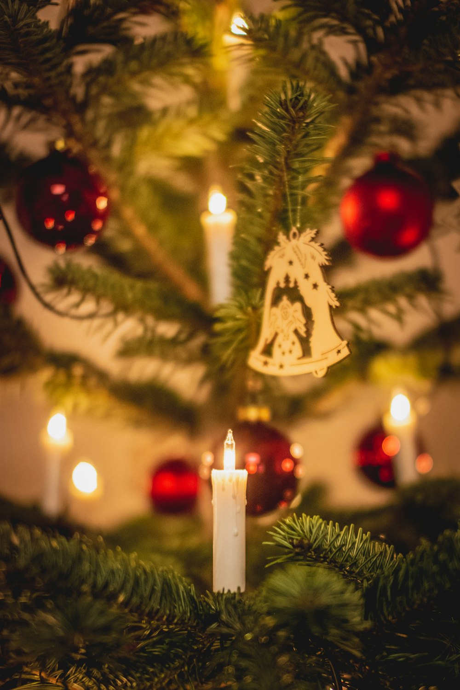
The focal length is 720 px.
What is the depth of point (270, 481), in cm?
49.1
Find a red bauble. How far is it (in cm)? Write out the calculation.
Position in the image: (387, 209)
Edges: (373, 255), (400, 164)
Apparent size = √((400 − 373)² + (255 − 164)²) = 95 px
True size ≈ 7.0 cm
Depth = focal length × true size ÷ apparent size = 720 × 7.0 ÷ 95 = 53.1 cm
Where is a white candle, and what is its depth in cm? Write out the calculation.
Position in the image: (229, 523)
Edges: (229, 429), (230, 590)
Apparent size = √((230 − 229)² + (590 − 429)²) = 161 px
True size ≈ 8.5 cm
Depth = focal length × true size ÷ apparent size = 720 × 8.5 ÷ 161 = 38.0 cm
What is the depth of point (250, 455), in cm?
49.2
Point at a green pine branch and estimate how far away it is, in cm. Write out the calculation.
Position in the image: (276, 177)
Edges: (243, 289), (303, 88)
Apparent size = √((303 − 243)² + (289 − 88)²) = 210 px
True size ≈ 11.9 cm
Depth = focal length × true size ÷ apparent size = 720 × 11.9 ÷ 210 = 40.8 cm
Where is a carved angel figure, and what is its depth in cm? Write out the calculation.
Position in the image: (286, 331)
Edges: (283, 368), (284, 295)
Apparent size = √((284 − 283)² + (368 − 295)²) = 73 px
True size ≈ 4.3 cm
Depth = focal length × true size ÷ apparent size = 720 × 4.3 ÷ 73 = 42.4 cm
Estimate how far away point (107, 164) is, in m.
0.53
